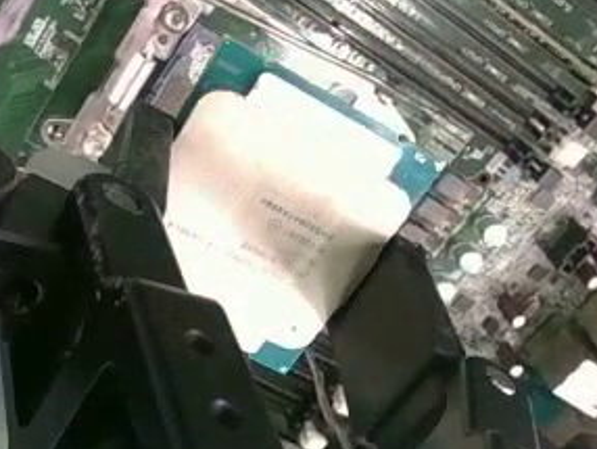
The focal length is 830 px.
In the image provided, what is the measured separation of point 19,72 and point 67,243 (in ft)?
0.528

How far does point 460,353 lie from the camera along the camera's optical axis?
12.7cm

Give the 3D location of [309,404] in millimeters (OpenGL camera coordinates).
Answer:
(4, -67, -307)

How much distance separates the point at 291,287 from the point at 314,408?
0.162m

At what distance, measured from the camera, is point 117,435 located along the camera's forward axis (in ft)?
0.260

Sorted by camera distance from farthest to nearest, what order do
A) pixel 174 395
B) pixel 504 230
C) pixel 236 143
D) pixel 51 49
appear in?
1. pixel 504 230
2. pixel 51 49
3. pixel 236 143
4. pixel 174 395

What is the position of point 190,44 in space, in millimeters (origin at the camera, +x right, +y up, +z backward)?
(-32, 53, -246)

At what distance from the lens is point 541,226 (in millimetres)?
295

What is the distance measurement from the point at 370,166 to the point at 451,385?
0.041 m

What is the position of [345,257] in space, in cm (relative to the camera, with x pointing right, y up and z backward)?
(0.8, -0.6, -15.0)

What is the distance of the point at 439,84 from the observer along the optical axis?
26.5 centimetres

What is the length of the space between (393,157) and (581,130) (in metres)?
0.136

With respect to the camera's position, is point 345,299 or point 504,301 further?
point 504,301

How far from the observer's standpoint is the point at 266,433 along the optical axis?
0.078 meters

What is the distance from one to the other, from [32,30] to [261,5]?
69 millimetres

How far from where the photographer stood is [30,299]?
0.104 metres

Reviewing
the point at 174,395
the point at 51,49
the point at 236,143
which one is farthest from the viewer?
the point at 51,49

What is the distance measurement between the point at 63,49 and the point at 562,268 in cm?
18.4

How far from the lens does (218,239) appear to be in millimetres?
145

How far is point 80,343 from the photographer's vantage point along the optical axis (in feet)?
0.304

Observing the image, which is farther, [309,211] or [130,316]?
[309,211]

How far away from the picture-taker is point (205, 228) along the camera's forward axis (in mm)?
144

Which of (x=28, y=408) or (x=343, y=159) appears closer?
(x=28, y=408)
